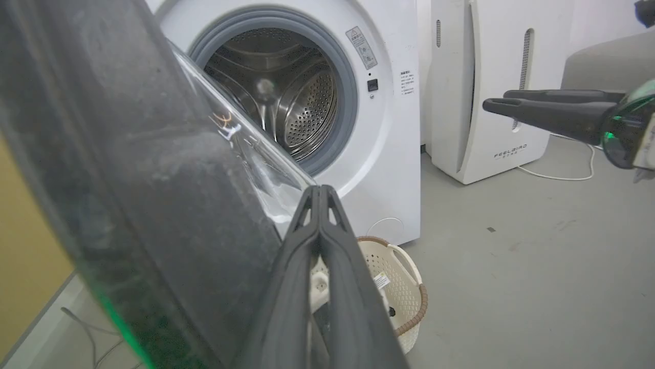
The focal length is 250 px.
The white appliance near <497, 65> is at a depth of 70 cm.
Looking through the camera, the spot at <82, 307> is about 78 cm away.
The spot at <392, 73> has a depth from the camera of 49 cm.
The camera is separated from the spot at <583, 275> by 55 cm.
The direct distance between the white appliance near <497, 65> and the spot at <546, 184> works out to 47 cm.
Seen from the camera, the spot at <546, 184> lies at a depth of 84 cm.
